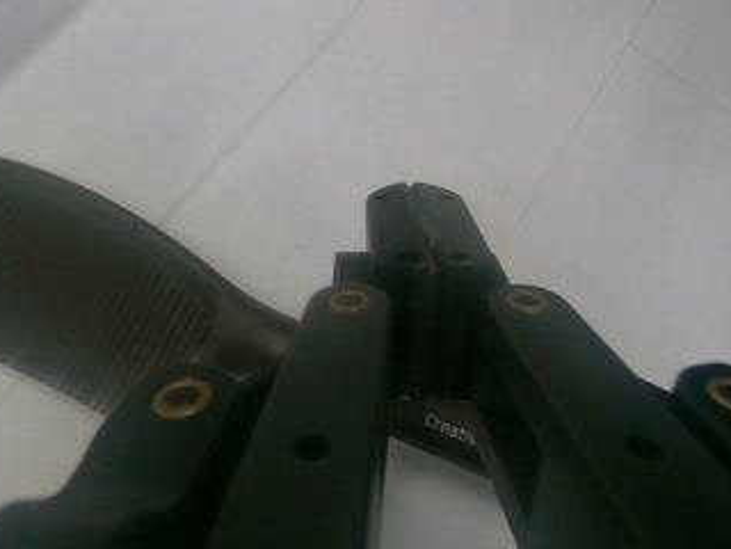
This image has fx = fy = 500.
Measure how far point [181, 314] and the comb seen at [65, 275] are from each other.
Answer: 3.5 cm.
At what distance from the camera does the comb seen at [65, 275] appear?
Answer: 13.7 cm.
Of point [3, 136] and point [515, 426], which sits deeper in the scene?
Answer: Point [3, 136].
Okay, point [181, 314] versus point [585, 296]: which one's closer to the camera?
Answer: Point [181, 314].
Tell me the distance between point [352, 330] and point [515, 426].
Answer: 2.8 cm.
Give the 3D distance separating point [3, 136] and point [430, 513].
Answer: 16.9 cm.
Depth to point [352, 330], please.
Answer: 7.4 cm.
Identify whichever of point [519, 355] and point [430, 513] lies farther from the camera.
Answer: Point [430, 513].
